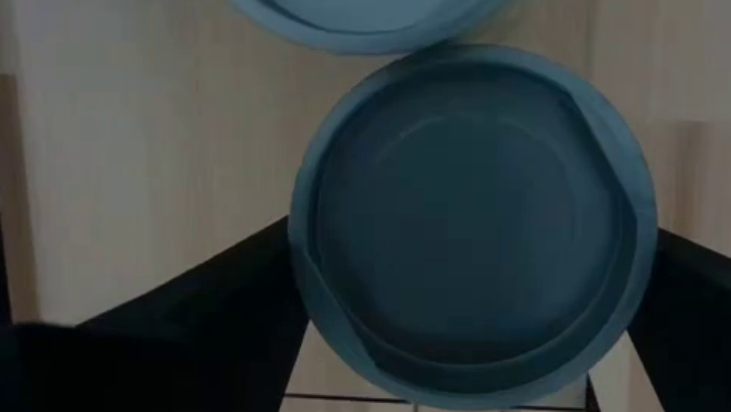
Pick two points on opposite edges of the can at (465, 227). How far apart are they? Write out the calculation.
Actual size ~ 6.5 cm
Edge pixels: (288, 227), (656, 227)
Apparent size = 656 - 288 = 368 px
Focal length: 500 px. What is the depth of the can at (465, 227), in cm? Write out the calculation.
Distance from the camera = focal length * actual size / apparent size = 500 * 6.5 / 368 = 8.8 cm
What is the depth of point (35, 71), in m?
0.20
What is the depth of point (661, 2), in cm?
17.5
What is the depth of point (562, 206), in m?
0.09
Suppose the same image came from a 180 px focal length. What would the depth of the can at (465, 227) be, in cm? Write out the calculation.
Distance from the camera = focal length * actual size / apparent size = 180 * 6.5 / 368 = 3.2 cm
